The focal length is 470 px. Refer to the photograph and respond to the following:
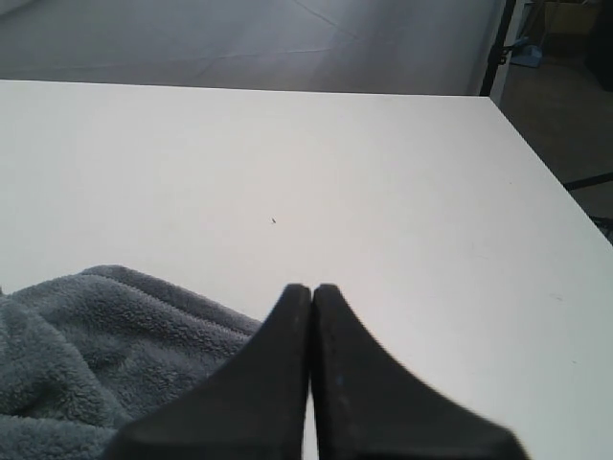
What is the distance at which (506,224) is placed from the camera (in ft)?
1.433

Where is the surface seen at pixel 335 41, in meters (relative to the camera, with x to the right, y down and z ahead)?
(0.072, -0.393, 1.106)

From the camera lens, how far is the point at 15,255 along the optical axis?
0.362 metres

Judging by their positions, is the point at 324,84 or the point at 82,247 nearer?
the point at 82,247

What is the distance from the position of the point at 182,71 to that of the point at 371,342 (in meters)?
1.153

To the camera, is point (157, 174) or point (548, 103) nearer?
point (157, 174)

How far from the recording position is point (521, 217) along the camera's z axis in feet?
1.470

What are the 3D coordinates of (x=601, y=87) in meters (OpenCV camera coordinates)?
(1.585, -0.656, 2.551)

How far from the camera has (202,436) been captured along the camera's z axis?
0.053 meters

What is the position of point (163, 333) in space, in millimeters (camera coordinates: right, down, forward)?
(-87, 76, 293)

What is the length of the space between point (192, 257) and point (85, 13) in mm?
912

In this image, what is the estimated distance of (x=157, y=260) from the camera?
0.370 meters

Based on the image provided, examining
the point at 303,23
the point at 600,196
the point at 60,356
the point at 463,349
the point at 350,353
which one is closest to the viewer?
the point at 350,353

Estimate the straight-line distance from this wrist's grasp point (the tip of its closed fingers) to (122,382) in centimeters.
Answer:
19.5

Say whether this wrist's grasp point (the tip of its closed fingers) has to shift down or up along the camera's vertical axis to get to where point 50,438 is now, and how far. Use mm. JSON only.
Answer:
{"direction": "down", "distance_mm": 67}

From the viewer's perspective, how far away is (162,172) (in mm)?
471

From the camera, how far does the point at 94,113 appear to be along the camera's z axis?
0.560 m

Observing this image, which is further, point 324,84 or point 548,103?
point 548,103

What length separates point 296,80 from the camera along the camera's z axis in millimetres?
1158

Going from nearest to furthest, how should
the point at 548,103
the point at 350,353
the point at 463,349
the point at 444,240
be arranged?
the point at 350,353, the point at 463,349, the point at 444,240, the point at 548,103

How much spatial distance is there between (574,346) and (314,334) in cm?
30.3

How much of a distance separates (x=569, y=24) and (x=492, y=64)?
2.258 m

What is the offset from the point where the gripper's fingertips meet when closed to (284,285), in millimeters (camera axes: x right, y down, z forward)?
(-17, 23, 238)

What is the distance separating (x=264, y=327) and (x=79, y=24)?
1172 mm

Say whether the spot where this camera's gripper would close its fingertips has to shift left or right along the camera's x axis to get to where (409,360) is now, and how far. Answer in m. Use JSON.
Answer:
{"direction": "right", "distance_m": 0.067}

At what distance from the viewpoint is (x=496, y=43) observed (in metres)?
1.030

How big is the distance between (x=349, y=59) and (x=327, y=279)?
0.874 meters
